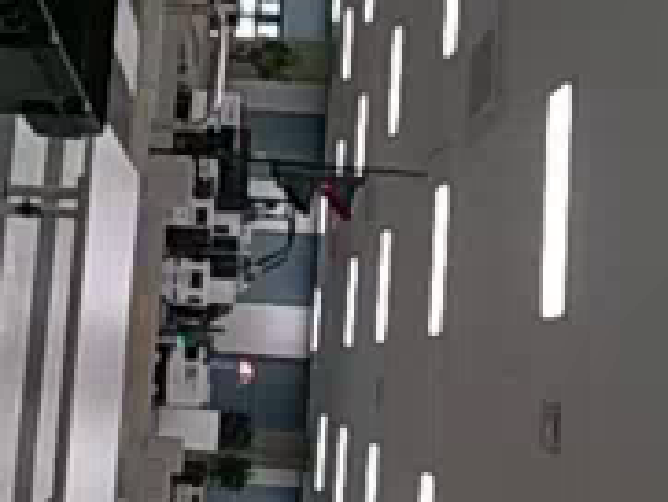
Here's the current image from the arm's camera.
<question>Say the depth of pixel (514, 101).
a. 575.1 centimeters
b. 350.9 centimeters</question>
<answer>a.</answer>
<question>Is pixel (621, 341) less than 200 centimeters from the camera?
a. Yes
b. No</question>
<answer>b.</answer>
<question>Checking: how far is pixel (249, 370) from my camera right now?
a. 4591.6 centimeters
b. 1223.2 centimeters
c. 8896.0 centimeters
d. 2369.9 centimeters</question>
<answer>b.</answer>
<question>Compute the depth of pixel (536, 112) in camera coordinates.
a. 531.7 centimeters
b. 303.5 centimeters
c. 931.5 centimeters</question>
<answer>a.</answer>
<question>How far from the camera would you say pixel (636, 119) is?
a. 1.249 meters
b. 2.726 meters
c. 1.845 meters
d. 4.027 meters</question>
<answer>d.</answer>
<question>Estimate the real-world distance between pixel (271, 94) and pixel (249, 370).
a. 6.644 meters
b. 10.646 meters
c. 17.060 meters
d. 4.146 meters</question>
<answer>d.</answer>
